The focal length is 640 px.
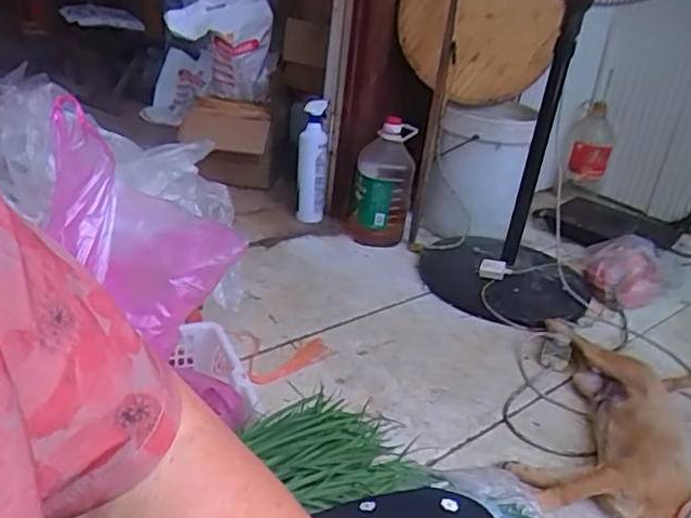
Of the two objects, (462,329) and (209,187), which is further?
(462,329)

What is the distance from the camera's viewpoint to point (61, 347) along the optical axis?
0.692 feet

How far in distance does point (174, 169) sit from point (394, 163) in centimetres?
74.5

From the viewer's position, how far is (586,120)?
7.348 feet

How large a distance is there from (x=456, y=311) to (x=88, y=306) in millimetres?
1360

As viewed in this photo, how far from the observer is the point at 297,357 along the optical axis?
4.286 ft

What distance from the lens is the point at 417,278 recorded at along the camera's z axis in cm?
169.8

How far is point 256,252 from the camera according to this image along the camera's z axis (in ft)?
5.62

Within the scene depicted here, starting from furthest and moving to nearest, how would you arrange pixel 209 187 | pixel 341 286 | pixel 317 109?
pixel 317 109
pixel 341 286
pixel 209 187

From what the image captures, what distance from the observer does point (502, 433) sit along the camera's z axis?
3.824 ft

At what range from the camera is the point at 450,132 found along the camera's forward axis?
1.78 metres

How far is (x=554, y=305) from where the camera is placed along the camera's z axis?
5.250 feet

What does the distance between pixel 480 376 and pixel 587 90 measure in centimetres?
127.2

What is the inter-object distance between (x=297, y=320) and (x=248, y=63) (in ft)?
3.88

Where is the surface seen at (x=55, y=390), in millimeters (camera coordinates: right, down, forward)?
(-95, 43, 209)

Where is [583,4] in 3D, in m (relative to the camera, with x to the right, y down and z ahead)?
(0.465, -0.496, 1.246)

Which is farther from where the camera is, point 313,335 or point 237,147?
point 237,147

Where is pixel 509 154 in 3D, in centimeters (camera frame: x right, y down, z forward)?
(46.5, -29.7, 180.4)

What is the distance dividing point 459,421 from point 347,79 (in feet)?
3.45

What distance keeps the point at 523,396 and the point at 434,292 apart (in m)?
0.42

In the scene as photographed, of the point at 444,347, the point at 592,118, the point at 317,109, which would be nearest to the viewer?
the point at 444,347

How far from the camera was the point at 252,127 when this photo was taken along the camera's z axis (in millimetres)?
2136

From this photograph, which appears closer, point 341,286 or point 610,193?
point 341,286
